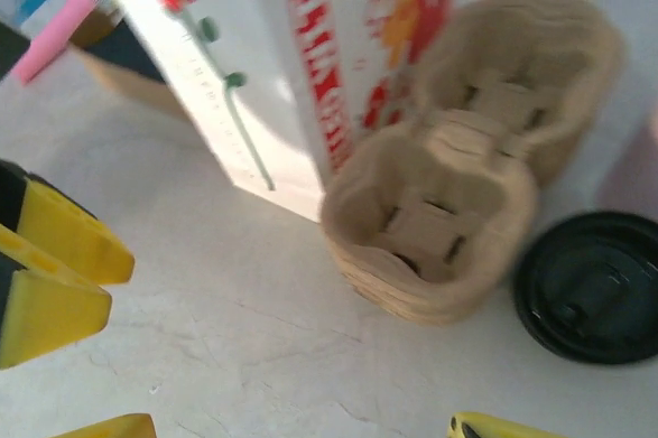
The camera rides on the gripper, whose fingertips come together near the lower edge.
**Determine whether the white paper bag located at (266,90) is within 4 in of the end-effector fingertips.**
no

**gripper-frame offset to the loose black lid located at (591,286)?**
right 7.0 in; down 2.1 in; forward 6.6 in

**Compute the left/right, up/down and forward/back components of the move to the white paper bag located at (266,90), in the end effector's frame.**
left 0.7 in; up 2.2 in; forward 7.2 in

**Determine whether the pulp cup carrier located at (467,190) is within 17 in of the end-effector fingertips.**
yes

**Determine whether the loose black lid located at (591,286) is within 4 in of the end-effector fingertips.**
no

